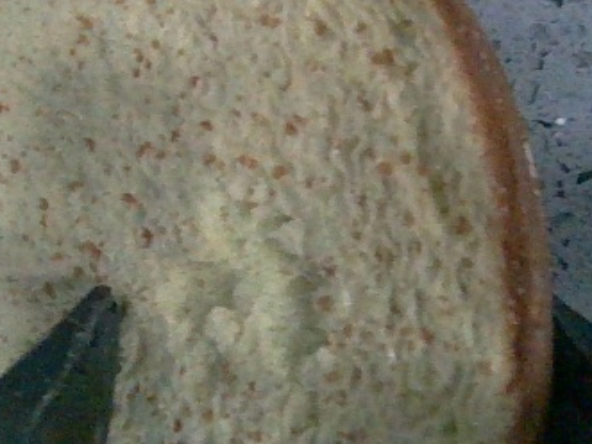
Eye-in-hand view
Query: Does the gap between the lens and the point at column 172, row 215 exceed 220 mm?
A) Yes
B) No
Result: B
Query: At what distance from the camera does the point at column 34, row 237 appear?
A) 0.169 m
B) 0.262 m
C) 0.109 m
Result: C
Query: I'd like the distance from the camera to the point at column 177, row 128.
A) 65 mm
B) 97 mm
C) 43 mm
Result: B
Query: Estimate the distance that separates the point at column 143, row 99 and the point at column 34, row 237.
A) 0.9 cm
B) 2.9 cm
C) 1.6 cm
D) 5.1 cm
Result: B
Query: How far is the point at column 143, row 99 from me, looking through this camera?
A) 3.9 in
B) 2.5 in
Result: A
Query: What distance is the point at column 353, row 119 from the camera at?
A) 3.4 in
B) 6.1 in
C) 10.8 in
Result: A
